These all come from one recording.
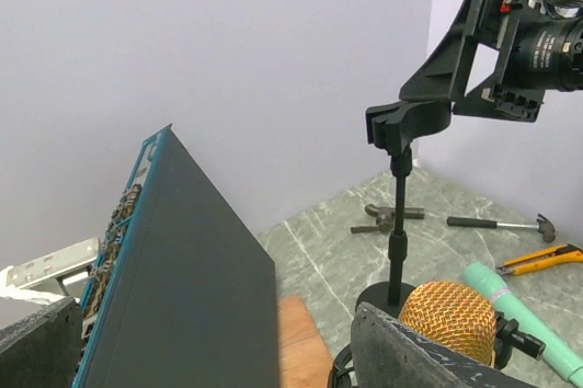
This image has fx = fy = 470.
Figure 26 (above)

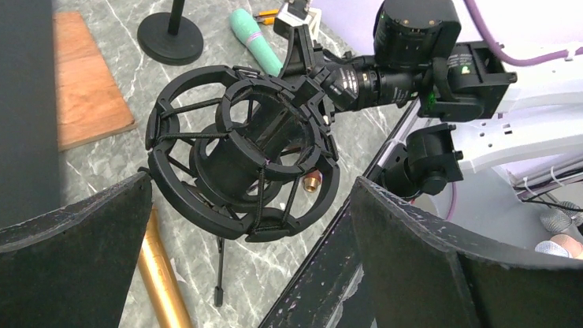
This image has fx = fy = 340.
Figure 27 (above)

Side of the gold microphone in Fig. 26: right.
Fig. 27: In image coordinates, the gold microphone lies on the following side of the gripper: left.
